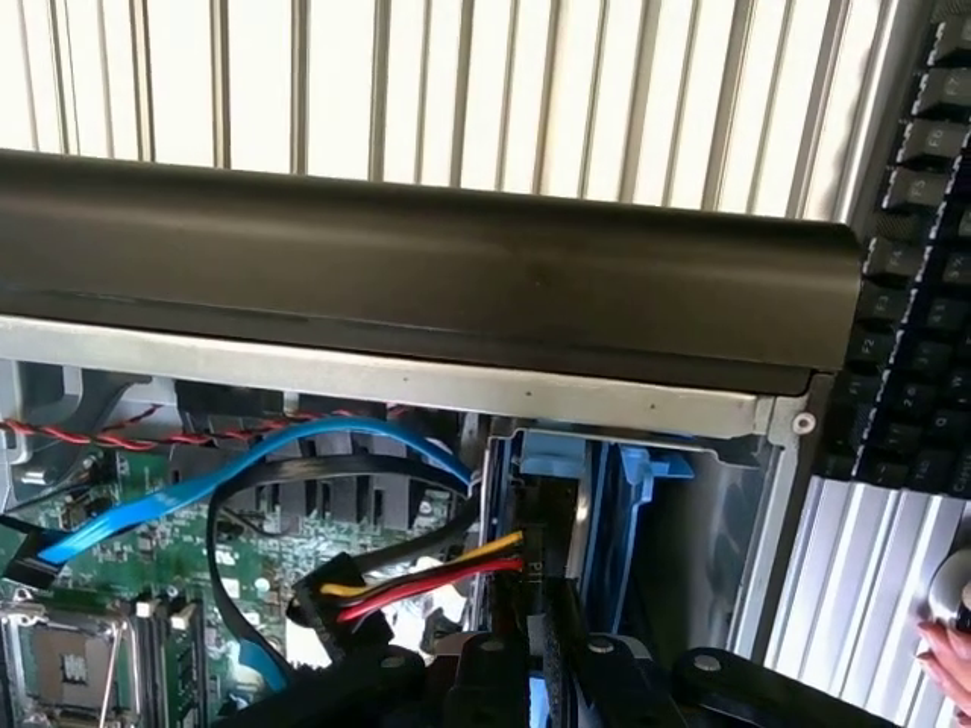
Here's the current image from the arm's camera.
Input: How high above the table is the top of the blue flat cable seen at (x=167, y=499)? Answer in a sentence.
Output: It reaches 143 millimetres.
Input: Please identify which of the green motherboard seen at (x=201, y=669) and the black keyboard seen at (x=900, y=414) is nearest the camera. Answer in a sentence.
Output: The closer one is the black keyboard.
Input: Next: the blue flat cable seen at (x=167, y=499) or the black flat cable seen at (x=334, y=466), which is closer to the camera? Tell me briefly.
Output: The blue flat cable, it seems.
